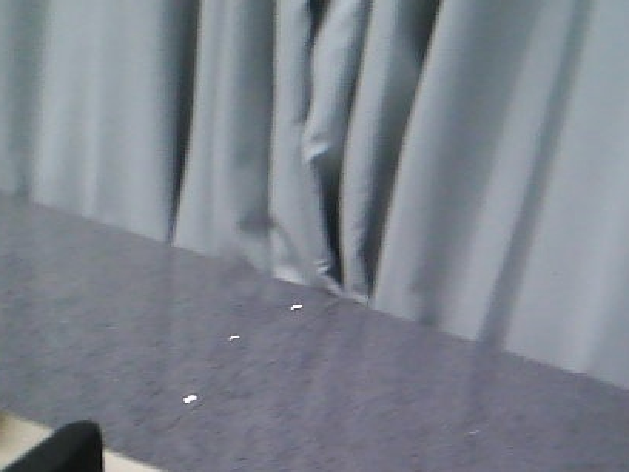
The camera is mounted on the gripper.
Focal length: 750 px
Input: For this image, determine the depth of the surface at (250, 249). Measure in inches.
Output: about 30.0 inches
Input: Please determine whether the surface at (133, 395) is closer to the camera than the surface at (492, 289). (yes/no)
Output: yes
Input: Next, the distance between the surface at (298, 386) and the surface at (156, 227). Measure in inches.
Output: about 12.4 inches
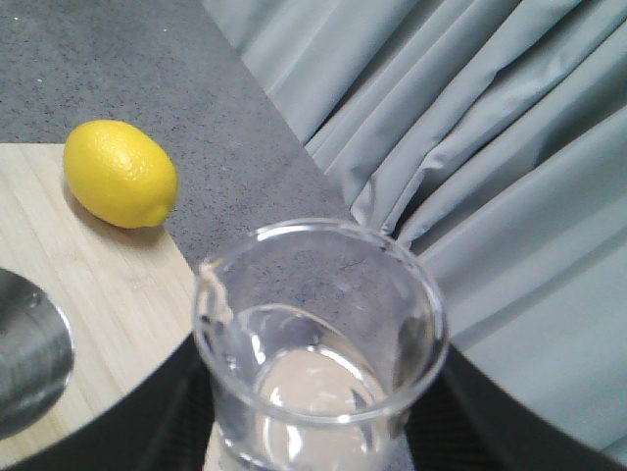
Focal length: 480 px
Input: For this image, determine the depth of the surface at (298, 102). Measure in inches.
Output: about 27.9 inches
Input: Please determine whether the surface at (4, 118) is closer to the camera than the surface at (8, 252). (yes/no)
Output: no
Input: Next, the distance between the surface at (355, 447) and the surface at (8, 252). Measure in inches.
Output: about 10.8 inches
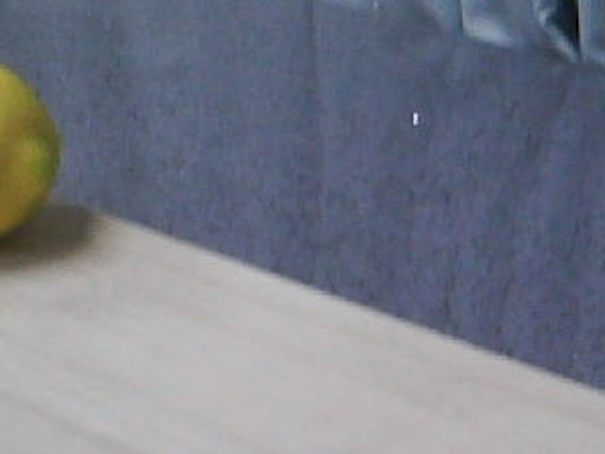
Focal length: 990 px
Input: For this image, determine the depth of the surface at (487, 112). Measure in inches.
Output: about 21.4 inches
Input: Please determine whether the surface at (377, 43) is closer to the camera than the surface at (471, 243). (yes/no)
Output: no
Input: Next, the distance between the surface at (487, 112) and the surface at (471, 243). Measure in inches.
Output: about 5.7 inches
